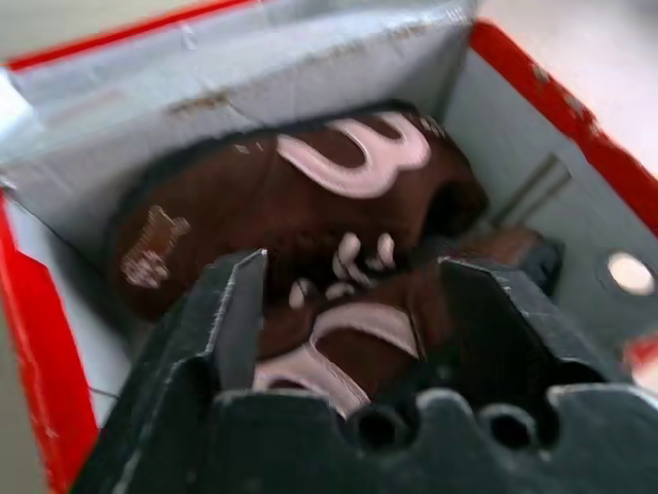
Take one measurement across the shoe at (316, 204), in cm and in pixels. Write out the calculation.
Actual size ≈ 15.7 cm
Opposite edges: (109, 246), (472, 174)
Size in pixels = √((472 − 109)² + (246 − 174)²) = 370 px
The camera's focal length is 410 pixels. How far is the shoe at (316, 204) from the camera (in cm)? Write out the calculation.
Distance = focal length × actual size / size in pixels = 410 × 15.7 / 370 = 17.4 cm
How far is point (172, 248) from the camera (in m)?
0.146
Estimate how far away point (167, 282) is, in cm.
14.8
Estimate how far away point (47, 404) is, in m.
0.091
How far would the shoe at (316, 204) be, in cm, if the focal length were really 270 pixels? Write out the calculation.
Distance = focal length × actual size / size in pixels = 270 × 15.7 / 370 = 11.5 cm
